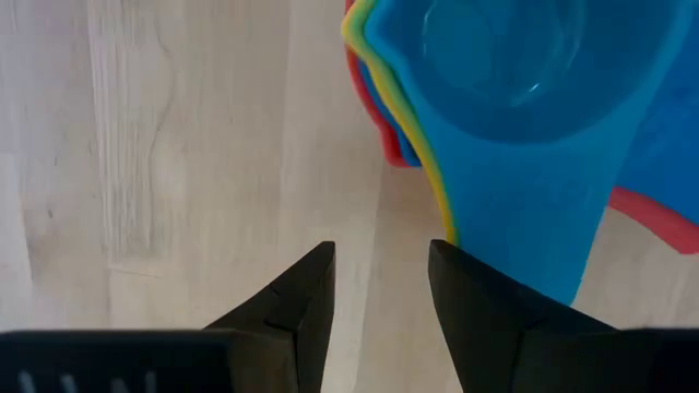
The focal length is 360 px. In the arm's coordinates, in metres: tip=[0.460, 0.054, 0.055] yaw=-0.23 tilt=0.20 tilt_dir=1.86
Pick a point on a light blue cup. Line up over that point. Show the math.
Light blue cup: pixel (530, 75)
Going straight down, the gripper lands at: (387, 221)
Gap right in the picture: about 0.051 m
Gap up in the picture: about 0.059 m
Picture right, in the arm's axes = (cos(yaw), sin(yaw)) = (cos(-0.23), sin(-0.23)) = (0.974, -0.228)
Picture up, in the arm's axes = (-sin(yaw), cos(yaw)) = (0.228, 0.974)
Move = gap right * picture right + gap up * picture up = 0.051 * (0.974, -0.228) + 0.059 * (0.228, 0.974) = (0.063, 0.046) m
Target = tip + move = (0.460, 0.054) + (0.063, 0.046) = (0.523, 0.100) m
Length of the move = sqrt(0.063^2 + 0.046^2) = 0.078 m
Lined up already (within 0.02 m)? 0.078 >= 0.02, so no
